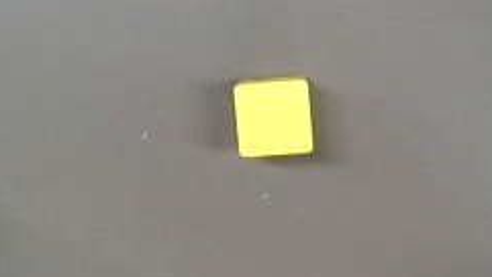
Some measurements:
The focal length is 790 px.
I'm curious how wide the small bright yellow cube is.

around 49 mm

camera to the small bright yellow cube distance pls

around 529 mm

